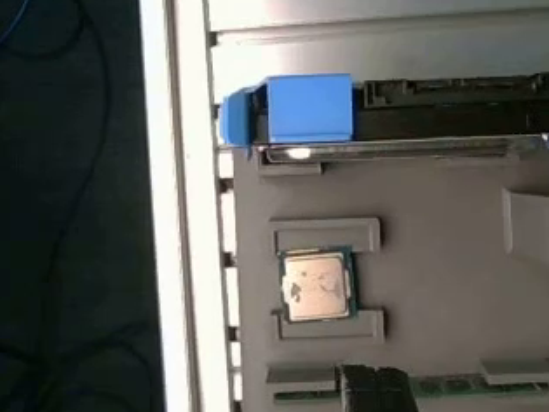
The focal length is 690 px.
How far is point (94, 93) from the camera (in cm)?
122.1
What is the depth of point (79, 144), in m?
1.219
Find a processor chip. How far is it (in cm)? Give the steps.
Position in the image: (318, 283)
Edge pixels: (281, 287), (354, 283)
Size in pixels = sqrt((354 - 281)^2 + (287 - 283)^2) = 73 px
Actual size: about 3.7 cm
Distance from the camera = focal length * actual size / size in pixels = 690 * 3.7 / 73 = 35.0 cm
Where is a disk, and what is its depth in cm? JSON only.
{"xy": [413, 109], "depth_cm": 21.7}
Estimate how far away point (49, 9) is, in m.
1.228
